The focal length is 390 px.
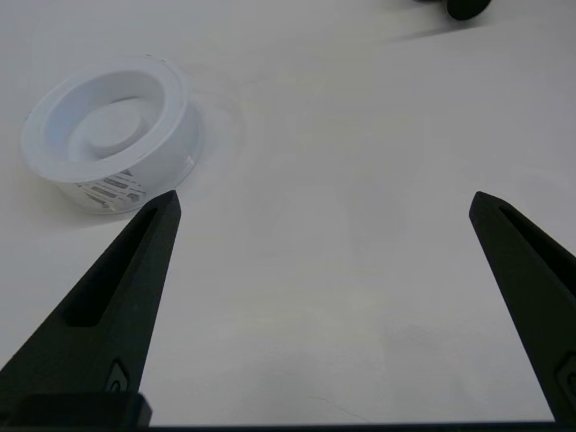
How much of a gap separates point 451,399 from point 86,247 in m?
0.21

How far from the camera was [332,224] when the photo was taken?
212 millimetres

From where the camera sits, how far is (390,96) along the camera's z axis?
25.3 centimetres

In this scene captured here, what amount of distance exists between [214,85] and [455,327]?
0.22m

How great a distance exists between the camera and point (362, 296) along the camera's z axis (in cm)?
18.9

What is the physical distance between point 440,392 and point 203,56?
27.6 cm

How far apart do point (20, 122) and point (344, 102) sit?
0.24 m

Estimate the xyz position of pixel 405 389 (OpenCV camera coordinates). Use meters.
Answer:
(0.051, 0.076, 0.166)

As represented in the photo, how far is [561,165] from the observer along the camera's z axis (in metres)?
0.21

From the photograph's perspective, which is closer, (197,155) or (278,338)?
(278,338)

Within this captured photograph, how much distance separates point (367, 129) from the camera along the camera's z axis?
24.2 cm

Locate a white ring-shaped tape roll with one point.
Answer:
(110,128)

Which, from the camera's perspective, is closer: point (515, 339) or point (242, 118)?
point (515, 339)

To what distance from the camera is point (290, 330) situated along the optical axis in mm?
186

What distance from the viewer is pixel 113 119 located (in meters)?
0.25

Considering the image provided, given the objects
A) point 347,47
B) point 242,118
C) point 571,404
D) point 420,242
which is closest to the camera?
point 571,404

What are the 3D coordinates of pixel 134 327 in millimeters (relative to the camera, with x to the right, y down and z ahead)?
(-33, 24, 83)

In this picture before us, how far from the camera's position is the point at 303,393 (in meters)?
0.17
